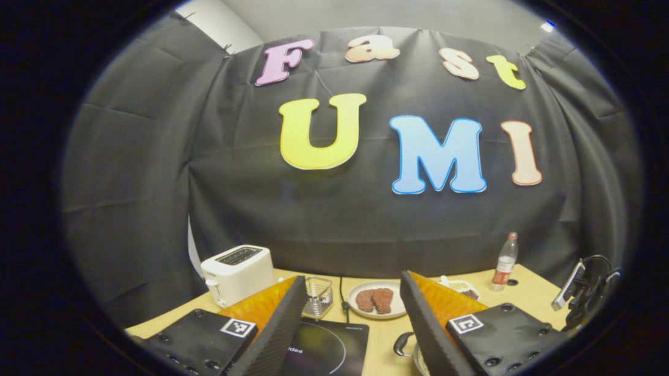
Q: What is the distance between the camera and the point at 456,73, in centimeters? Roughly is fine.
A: 64 cm
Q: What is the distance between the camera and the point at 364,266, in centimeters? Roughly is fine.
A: 68 cm
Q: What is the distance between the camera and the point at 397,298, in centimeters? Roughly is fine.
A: 50 cm
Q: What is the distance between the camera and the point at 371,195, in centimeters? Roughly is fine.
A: 69 cm
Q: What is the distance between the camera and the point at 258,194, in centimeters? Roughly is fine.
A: 75 cm
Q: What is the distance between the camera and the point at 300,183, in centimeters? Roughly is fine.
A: 73 cm
